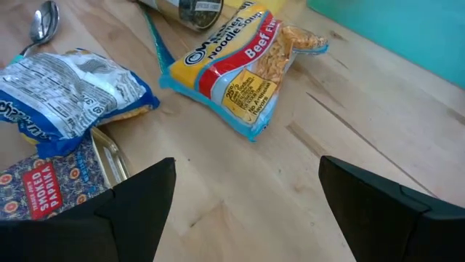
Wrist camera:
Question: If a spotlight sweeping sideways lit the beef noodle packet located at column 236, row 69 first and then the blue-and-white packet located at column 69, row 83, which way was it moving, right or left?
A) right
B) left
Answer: B)

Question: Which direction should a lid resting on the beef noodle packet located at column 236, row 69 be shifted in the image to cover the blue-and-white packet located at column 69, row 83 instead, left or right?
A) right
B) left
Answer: B)

